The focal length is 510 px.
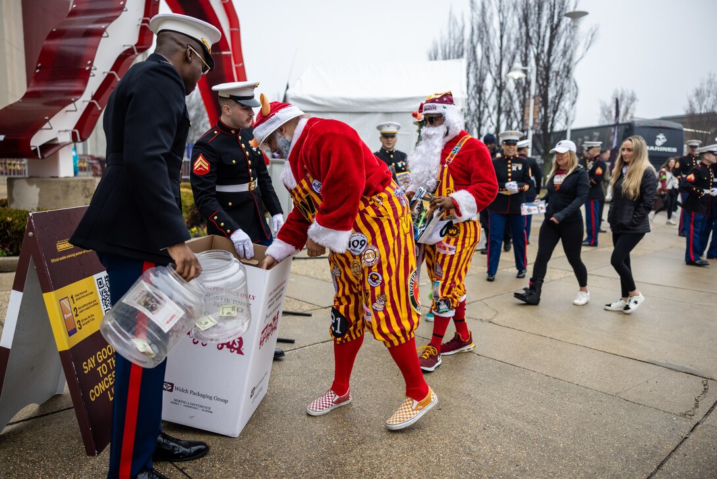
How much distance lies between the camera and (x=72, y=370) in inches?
94.0

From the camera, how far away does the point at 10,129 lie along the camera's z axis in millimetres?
6145

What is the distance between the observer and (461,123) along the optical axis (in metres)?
3.89

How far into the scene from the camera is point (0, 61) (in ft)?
37.7

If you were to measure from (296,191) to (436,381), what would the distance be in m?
1.69

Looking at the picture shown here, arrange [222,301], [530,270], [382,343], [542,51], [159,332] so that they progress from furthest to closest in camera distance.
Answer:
1. [542,51]
2. [530,270]
3. [382,343]
4. [222,301]
5. [159,332]

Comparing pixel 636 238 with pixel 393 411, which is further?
pixel 636 238

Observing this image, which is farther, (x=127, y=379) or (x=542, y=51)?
(x=542, y=51)

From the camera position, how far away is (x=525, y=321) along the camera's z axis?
5.04 meters

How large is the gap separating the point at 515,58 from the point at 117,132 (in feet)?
78.6

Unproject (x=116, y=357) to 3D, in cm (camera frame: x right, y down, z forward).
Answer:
(-97, 47, 205)

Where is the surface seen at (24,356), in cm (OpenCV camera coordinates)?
(-170, 60, 260)

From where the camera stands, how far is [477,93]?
25234 mm

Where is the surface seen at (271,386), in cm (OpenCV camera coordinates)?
(-57, 96, 333)

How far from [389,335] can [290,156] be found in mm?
1087

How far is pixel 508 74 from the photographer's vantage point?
17234 millimetres

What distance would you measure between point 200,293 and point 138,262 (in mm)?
280

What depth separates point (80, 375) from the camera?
2.43 meters

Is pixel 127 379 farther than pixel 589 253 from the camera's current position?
No

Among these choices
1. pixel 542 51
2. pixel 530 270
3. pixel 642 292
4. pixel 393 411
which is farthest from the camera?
pixel 542 51

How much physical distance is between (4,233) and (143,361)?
203 inches

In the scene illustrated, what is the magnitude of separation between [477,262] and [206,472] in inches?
252

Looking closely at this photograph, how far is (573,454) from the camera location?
8.68 ft
